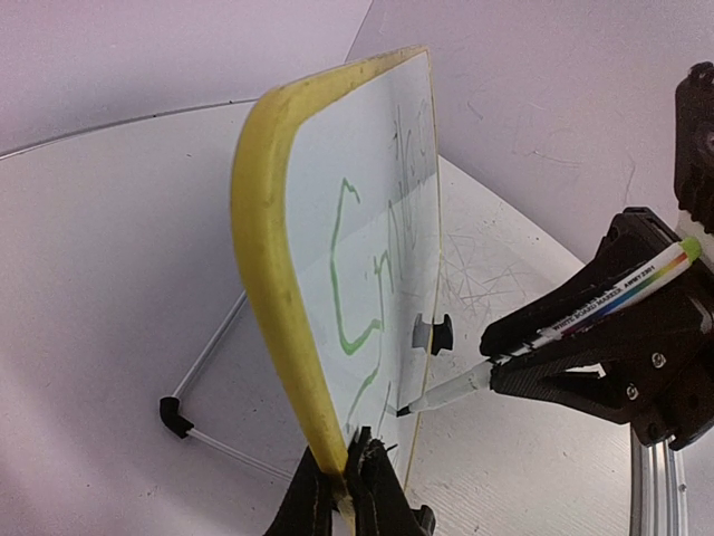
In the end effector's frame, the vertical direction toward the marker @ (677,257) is up.
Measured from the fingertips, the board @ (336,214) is 2.6 in away.
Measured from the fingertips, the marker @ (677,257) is 5.0 in away.
